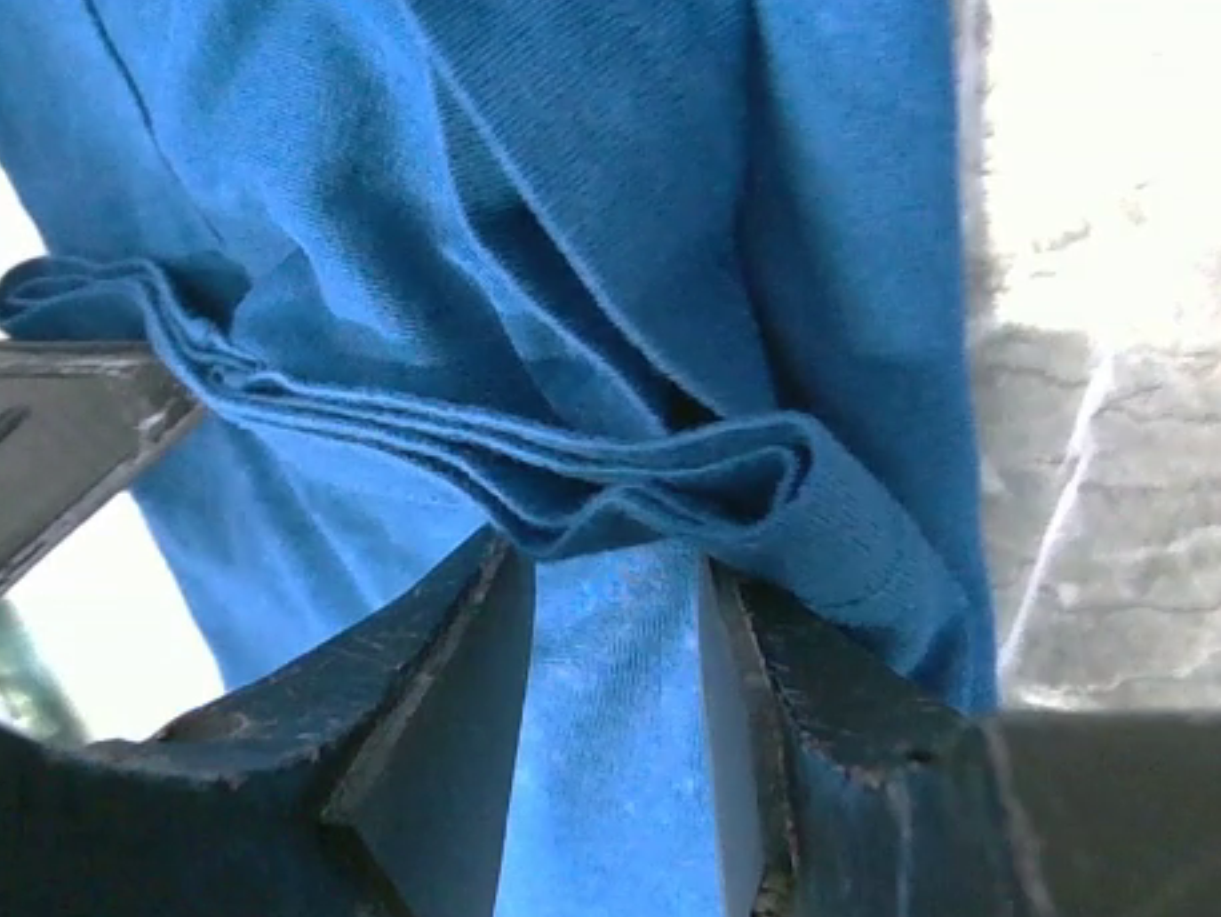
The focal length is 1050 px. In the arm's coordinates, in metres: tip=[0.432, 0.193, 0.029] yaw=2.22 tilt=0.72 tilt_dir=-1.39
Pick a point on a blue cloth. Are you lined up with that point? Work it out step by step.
Blue cloth: pixel (489, 115)
Spot straight below the gripper: (613, 532)
Offset right in the picture ≈ -0.004 m
Offset up in the picture ≈ 0.062 m
Picture right, in the arm's axes = (cos(yaw), sin(yaw)) = (cos(2.22), sin(2.22)) = (-0.605, 0.797)
Picture up, in the arm's axes = (-sin(yaw), cos(yaw)) = (-0.797, -0.605)
Move = offset right · picture right + offset up · picture up = -0.004 · (-0.605, 0.797) + 0.062 · (-0.797, -0.605) = (-0.047, -0.041) m
Target = tip + move = (0.432, 0.193) + (-0.047, -0.041) = (0.385, 0.152) m
Length of the move = √((-0.047)² + (-0.041)²) = 0.062 m
Lined up (within 0.02 m)? 0.062 ≥ 0.02, so no
